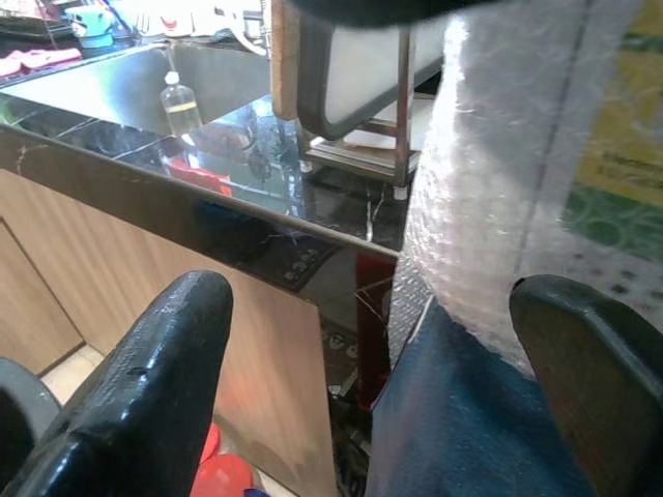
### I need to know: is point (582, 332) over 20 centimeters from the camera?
No

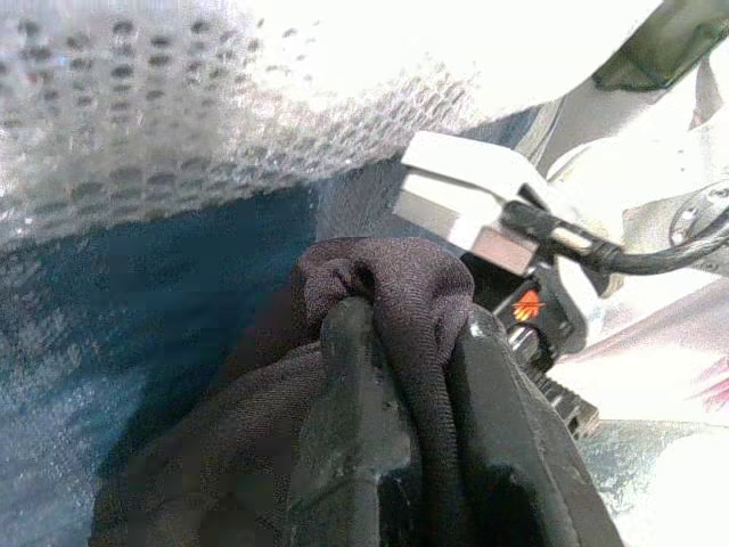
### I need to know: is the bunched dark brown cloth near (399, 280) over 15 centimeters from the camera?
No

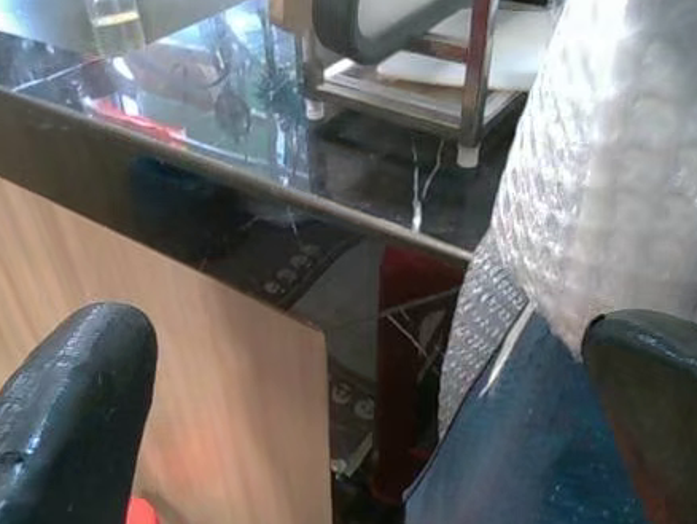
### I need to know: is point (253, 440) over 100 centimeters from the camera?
No

